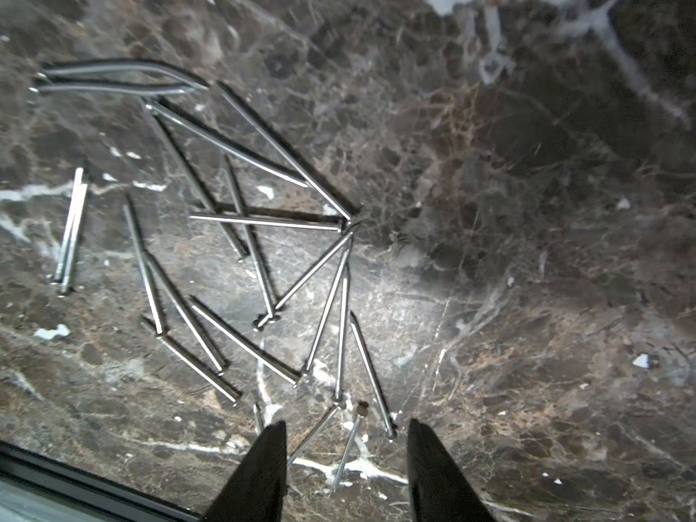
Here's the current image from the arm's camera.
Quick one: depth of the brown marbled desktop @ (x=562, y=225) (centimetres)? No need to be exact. 11
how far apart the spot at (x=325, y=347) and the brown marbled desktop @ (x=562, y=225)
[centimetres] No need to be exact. 12
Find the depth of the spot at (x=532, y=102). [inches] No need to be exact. 4
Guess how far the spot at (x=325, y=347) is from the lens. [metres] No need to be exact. 0.15
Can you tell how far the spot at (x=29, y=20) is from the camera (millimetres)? 121
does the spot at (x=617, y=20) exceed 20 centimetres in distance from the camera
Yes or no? No
